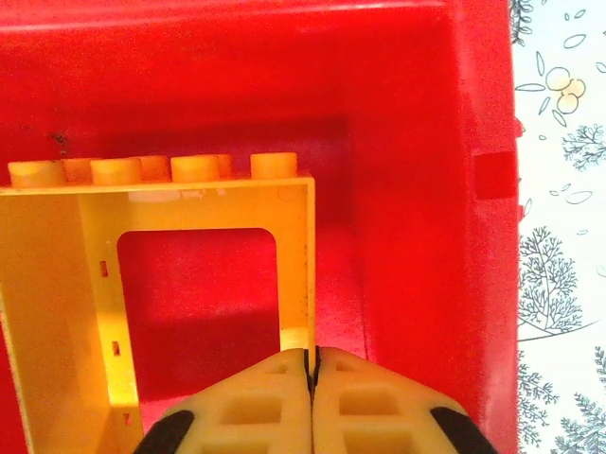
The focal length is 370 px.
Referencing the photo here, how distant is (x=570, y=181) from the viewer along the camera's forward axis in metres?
0.141

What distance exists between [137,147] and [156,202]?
2.0cm

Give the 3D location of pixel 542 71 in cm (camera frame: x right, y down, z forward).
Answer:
(8.7, -5.7, 13.5)

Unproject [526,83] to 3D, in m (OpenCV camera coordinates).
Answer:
(0.082, -0.053, 0.135)

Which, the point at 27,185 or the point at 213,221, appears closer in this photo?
the point at 27,185

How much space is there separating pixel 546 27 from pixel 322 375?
0.476 ft

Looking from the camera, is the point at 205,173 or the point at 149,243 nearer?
the point at 205,173

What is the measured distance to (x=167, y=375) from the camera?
13.7 centimetres

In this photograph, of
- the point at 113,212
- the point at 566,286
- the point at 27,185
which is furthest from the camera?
the point at 566,286

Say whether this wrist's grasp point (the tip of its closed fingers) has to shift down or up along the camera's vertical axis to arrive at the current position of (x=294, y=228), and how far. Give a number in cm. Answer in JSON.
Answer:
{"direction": "up", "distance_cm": 3.5}

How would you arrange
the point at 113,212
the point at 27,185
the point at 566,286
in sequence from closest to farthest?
the point at 27,185, the point at 113,212, the point at 566,286

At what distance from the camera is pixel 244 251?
13.2cm

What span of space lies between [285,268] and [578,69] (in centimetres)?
13.1

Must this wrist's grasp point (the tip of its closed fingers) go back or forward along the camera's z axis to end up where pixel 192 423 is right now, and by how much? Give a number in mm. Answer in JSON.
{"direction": "back", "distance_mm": 34}

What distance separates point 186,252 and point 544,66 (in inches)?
5.80

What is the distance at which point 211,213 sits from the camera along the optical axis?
126mm

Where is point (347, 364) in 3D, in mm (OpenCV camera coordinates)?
(9, 30, 80)

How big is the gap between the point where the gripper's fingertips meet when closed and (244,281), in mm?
50

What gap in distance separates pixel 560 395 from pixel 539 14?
0.149 metres

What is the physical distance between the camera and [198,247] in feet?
0.429

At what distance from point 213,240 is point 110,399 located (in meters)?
0.068

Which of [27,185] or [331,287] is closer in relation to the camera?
[27,185]

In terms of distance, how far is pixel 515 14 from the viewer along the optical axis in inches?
5.18

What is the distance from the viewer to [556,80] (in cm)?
13.5

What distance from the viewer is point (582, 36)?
0.134 metres

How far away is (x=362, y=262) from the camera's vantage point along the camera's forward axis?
0.134 meters

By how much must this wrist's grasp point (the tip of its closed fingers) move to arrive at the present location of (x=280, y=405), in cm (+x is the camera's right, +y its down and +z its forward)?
(-0.6, -0.3, -2.6)
